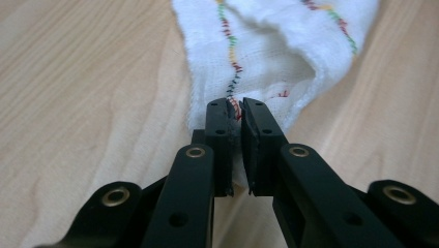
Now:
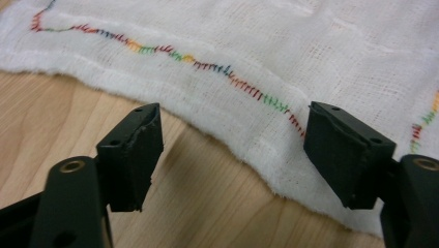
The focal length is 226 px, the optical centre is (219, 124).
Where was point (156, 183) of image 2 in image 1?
hidden
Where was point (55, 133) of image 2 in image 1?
[145, 111]
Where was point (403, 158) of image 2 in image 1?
on the gripper
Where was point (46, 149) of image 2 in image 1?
[138, 126]
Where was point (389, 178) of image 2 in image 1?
on the gripper
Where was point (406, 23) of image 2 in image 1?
out of view
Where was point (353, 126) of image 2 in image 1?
on the gripper
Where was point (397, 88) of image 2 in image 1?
out of view
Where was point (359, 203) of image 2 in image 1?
on the gripper
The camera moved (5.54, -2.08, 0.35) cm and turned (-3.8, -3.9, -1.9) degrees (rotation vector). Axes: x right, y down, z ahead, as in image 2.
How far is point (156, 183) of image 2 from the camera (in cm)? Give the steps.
In image 1: hidden, so can't triangulate
Estimated depth ≈ 10.5 cm
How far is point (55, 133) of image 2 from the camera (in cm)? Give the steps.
In image 1: (145, 111)
Lens distortion: small
With the camera's turn undone = (145, 111) rotated by (3.8, 3.9, 1.9) degrees = (162, 94)
Shift in x = 162 - 55 = 107 px
Pixels from centre = 162 - 219 = -57 px
Depth = (focal length · move right - pixels from centre · move ahead) / shift = (226 · 5.54 - (-57) · 0.35) / 107 = (1252.04 - (-19.95)) / 107 = 1271.99 / 107 = 11.9 cm
